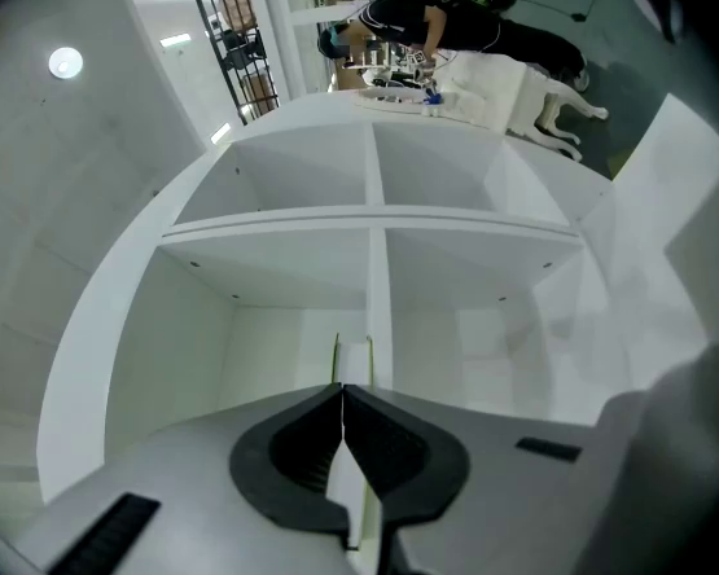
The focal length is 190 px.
### How far back from point (288, 140) is point (398, 162) along the optical axis (centimetres)?
5.7

### How far are point (299, 110) and point (288, 140) from each other (centimetres)?
125.6

### Depth to point (419, 390), please. I need it in centimetres.
33.9

### Depth of point (356, 257) from the viewer (centimetres)?
24.0

### Say the depth of point (233, 232). I need it in centimetres.
19.9

### Please give distance of point (398, 162) from point (419, 390). I need it in centimetres.
47.9

